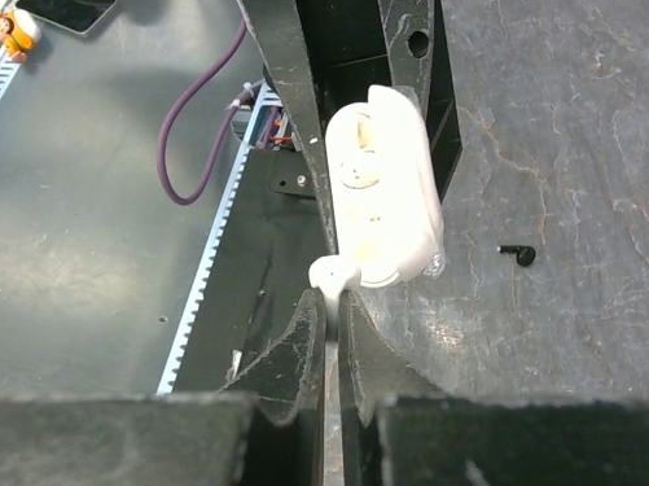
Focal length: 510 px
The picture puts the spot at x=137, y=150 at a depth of 56.7 cm.
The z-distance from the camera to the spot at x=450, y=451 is 3.2 cm.
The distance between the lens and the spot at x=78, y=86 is 62.7 cm.
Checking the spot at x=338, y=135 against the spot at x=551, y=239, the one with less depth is the spot at x=338, y=135.
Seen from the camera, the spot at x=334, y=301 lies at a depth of 14.1 cm.
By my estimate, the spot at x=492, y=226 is 45.9 cm from the camera.
